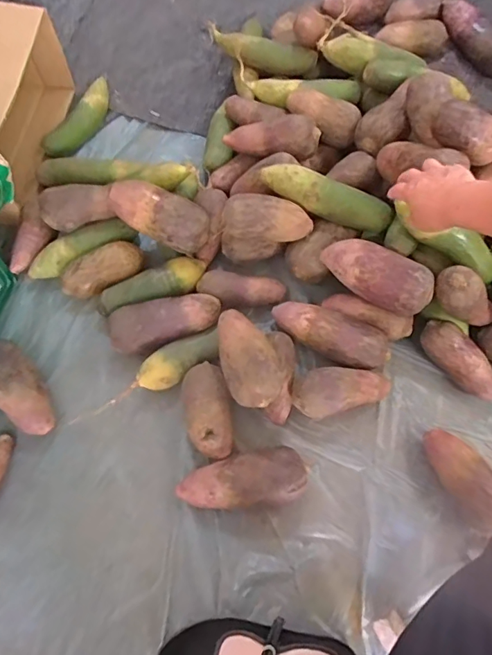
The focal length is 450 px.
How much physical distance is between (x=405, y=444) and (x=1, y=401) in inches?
23.49

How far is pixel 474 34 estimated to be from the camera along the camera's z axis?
98.6 centimetres

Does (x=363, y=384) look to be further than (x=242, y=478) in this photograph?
Yes

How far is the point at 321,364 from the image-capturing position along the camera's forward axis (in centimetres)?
73.2

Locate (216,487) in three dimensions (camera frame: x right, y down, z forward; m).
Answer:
(-0.040, 0.215, 0.604)

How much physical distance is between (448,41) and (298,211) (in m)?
0.669

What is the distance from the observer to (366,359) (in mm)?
680

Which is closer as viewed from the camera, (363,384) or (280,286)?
(363,384)

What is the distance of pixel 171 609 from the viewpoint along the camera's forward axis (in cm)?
58.7

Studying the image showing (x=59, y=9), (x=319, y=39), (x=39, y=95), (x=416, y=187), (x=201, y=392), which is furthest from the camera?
(x=59, y=9)

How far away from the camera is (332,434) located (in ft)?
2.264

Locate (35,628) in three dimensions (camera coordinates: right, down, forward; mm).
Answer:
(-271, 388, 581)

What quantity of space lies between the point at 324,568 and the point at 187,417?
0.921ft

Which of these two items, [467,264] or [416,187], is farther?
[467,264]

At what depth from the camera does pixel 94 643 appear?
0.575m

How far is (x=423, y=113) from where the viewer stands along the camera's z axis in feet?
2.238

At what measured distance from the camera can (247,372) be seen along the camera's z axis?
2.015 feet

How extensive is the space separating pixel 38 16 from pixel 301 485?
89.9 cm

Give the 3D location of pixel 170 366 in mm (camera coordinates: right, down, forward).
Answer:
(-114, 59, 680)

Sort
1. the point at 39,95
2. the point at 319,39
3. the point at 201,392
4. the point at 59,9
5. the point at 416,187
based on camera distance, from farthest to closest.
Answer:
the point at 59,9 → the point at 39,95 → the point at 319,39 → the point at 201,392 → the point at 416,187

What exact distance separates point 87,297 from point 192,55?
0.632m

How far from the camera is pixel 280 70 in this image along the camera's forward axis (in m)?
0.907

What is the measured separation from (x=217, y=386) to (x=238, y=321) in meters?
0.099
